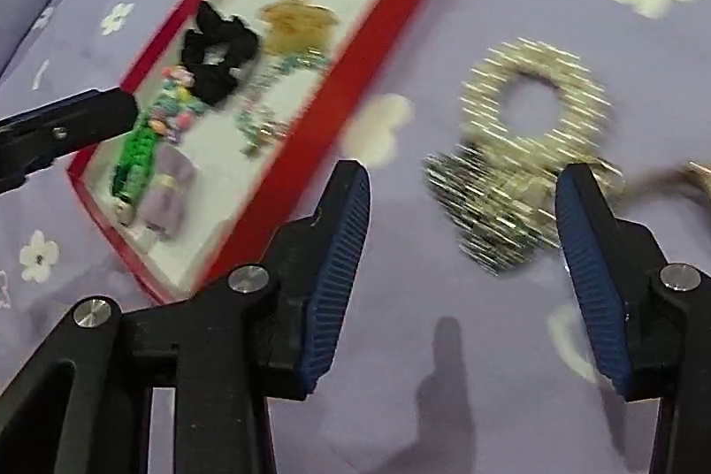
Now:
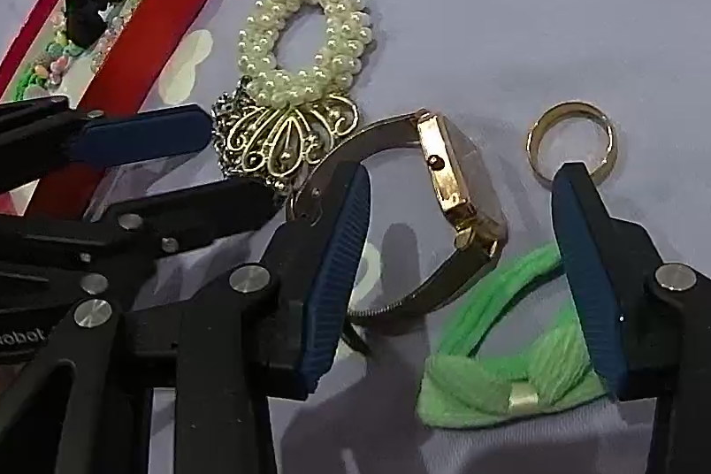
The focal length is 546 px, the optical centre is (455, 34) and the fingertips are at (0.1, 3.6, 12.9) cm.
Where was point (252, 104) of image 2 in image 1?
[490, 168]
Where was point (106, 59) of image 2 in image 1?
[291, 122]
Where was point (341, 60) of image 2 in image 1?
[592, 126]
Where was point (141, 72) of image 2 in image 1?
[320, 133]
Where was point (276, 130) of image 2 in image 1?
[530, 192]
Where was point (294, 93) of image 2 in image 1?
[553, 157]
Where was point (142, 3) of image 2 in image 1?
[332, 67]
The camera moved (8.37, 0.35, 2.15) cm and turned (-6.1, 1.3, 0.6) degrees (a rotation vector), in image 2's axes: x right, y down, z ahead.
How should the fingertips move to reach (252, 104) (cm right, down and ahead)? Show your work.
In image 1: (490, 168)
Lens distortion: small
With the camera's turn undone = (490, 168) rotated by (6.1, -1.3, -0.6) degrees = (478, 107)
Parallax in x = 478 - 252 = 226 px
Pixels from centre = 478 - 455 = 23 px
Depth = (focal length · move right - pixels from centre · move ahead) / parallax = (546 · 8.37 - 23 · 2.15) / 226 = (4570.02 - 49.45) / 226 = 4520.57 / 226 = 20.0 cm
Right of the camera ≈ -7.9 cm
Down from the camera ≈ 2.7 cm
Offset = (right, down, depth) - fingertips = (-7.9, 2.7, 20.0) - (0.1, 3.6, 12.9) = (-8.0, -0.9, 7.1) cm
Between the fingers? no
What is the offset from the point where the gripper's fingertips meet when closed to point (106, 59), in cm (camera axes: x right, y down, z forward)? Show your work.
In image 1: (291, 122)
Lens distortion: too large to triangulate
Estimated depth ≈ 21.3 cm
Right of the camera ≈ -16.0 cm
Down from the camera ≈ 1.2 cm
Offset = (right, down, depth) - fingertips = (-16.0, 1.2, 21.3) - (0.1, 3.6, 12.9) = (-16.1, -2.4, 8.4) cm
Between the fingers? no
